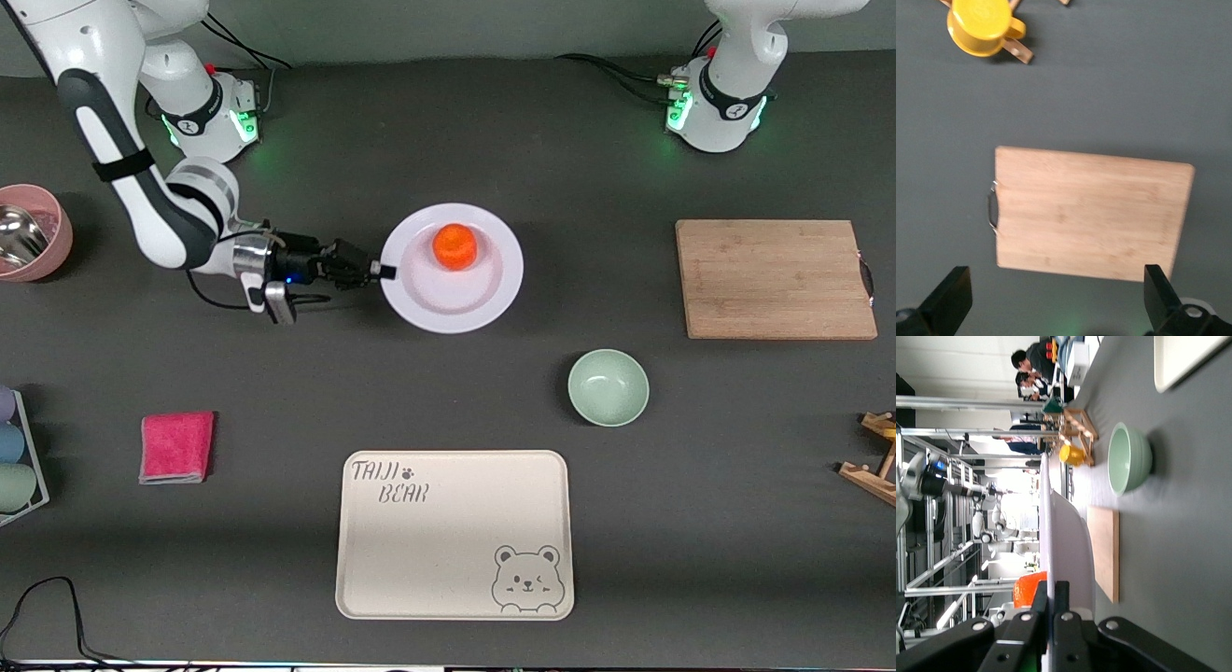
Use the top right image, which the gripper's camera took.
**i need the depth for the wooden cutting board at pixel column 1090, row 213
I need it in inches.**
I'd estimate 20.6 in.

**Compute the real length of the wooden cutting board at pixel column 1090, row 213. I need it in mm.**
around 350 mm

